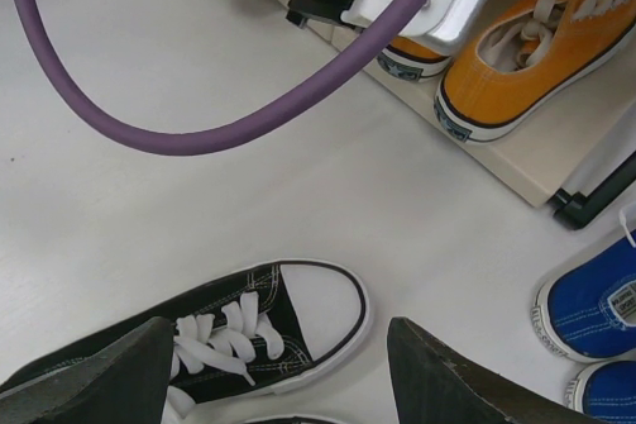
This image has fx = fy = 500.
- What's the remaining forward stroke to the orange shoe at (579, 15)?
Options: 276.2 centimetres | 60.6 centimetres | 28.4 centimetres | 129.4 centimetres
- 28.4 centimetres
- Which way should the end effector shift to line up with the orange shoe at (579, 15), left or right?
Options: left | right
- right
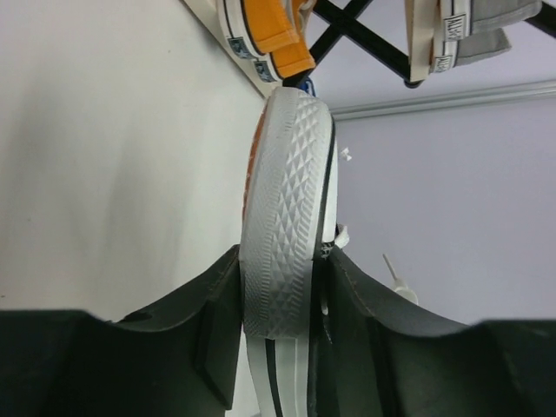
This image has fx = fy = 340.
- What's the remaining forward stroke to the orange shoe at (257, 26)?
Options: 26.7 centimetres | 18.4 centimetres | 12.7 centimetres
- 26.7 centimetres
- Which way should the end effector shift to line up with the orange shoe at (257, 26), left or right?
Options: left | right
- left
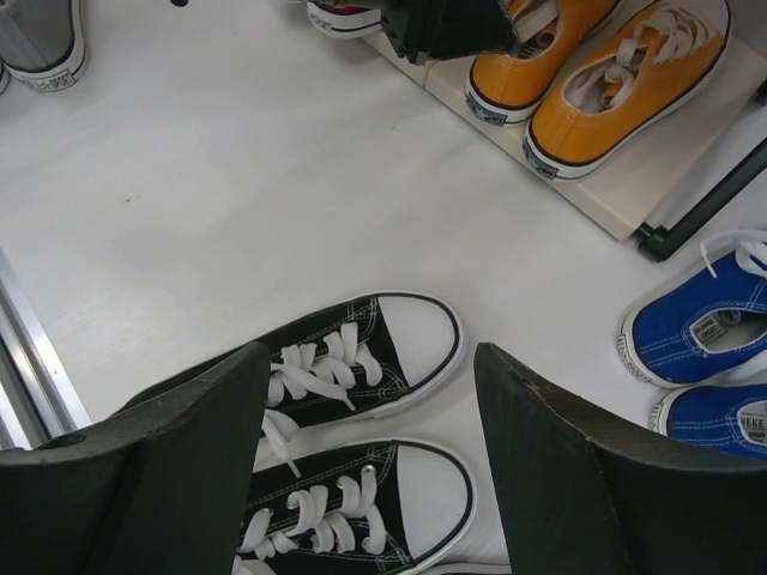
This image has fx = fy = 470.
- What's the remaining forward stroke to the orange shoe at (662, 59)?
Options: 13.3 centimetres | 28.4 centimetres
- 28.4 centimetres
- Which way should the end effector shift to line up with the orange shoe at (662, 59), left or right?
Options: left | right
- right
